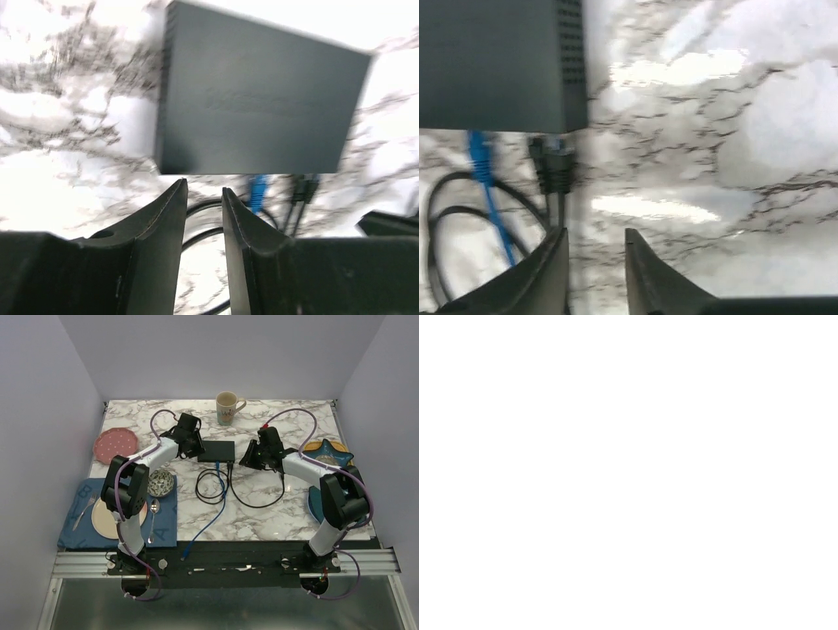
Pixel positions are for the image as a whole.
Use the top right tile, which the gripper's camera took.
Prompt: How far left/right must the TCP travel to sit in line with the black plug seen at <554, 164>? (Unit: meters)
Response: left: 0.023

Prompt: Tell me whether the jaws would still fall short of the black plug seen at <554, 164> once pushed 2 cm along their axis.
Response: Yep.

